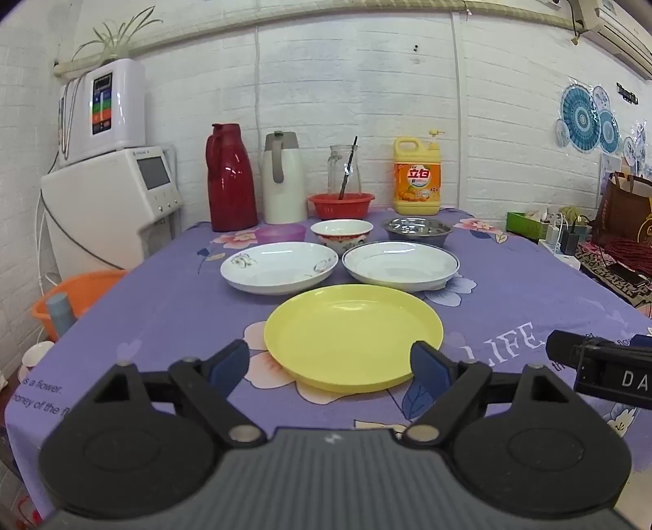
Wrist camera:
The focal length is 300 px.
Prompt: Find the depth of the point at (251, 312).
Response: roughly 370 millimeters

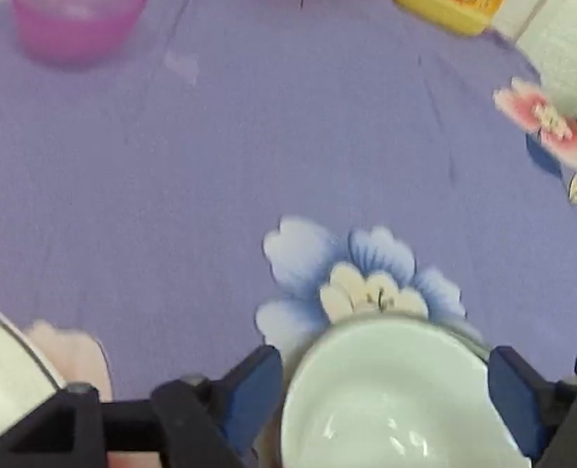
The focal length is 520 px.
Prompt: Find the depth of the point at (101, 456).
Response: roughly 76 millimeters

